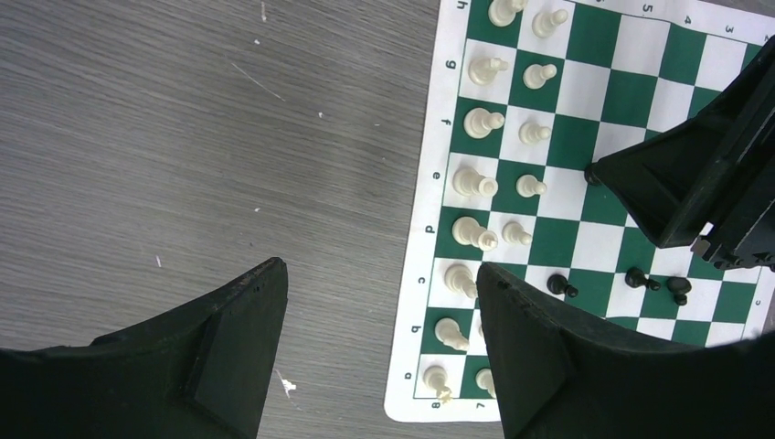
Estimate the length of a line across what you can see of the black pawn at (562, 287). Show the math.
Actual size ~ 2.3 cm
Opposite edges: (548, 280), (577, 294)
Size in the image = sqrt((577 - 548)**2 + (294 - 280)**2) = 32 px
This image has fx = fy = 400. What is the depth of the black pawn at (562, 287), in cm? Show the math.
Depth = focal length * actual size / size in the image = 400 * 2.3 / 32 = 28.7 cm
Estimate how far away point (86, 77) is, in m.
0.23
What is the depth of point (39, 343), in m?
0.25
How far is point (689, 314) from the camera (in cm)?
33.3
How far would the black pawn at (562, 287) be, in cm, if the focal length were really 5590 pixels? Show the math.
Depth = focal length * actual size / size in the image = 5590 * 2.3 / 32 = 401.8 cm
